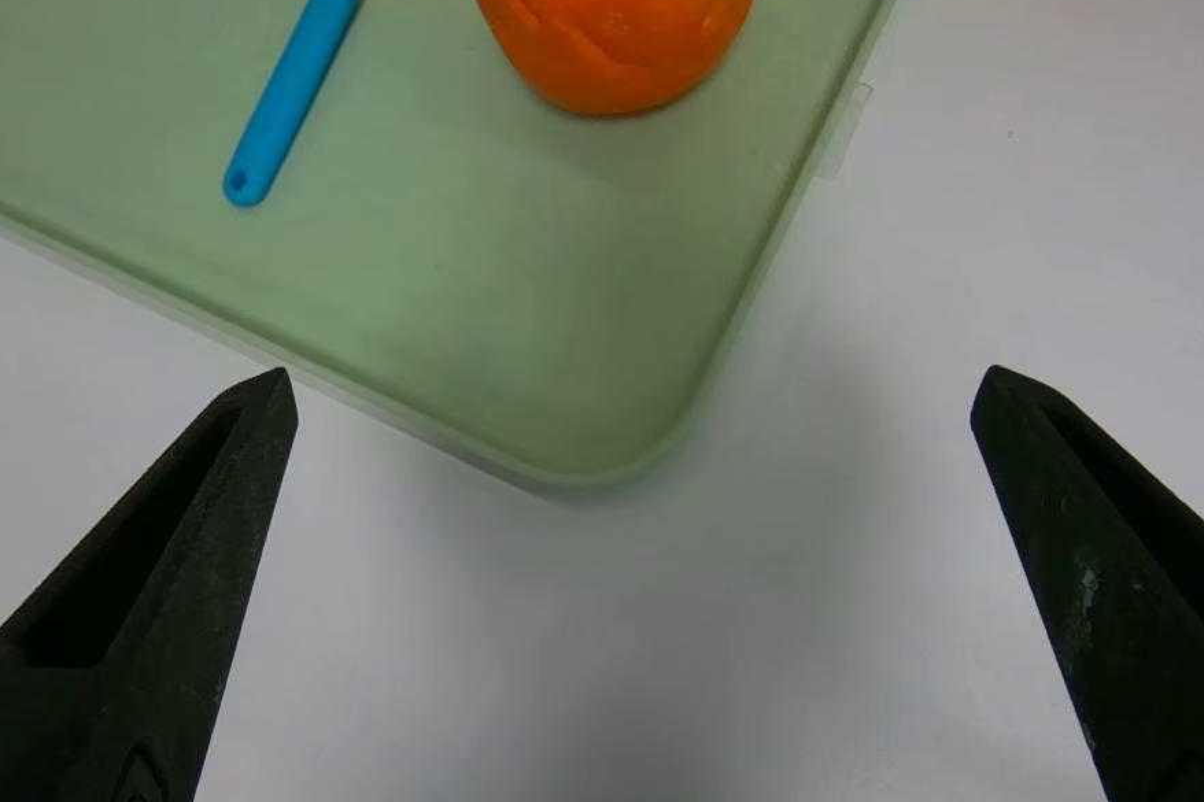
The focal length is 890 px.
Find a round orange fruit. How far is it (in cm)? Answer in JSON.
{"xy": [612, 18], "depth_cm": 20.1}
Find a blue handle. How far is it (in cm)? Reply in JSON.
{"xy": [285, 88], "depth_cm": 27.0}
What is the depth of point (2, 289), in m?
0.287
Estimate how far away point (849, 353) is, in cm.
23.1
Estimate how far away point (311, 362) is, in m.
0.255
